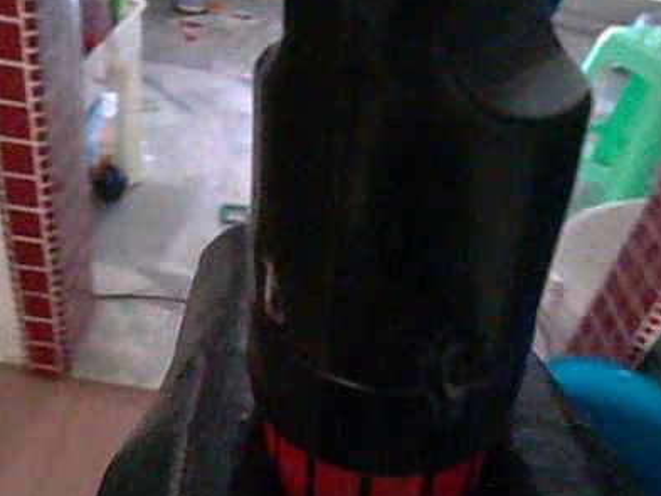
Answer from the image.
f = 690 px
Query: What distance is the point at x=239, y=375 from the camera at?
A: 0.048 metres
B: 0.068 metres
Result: B
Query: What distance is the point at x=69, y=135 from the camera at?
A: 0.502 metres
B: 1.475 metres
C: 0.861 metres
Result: C
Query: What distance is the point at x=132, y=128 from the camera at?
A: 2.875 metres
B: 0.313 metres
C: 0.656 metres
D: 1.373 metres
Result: D
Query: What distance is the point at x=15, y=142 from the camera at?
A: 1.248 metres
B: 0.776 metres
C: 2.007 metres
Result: B
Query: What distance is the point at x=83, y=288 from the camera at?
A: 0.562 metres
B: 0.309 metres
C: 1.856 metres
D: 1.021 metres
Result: D
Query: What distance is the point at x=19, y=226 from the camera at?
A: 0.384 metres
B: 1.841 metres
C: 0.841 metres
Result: C
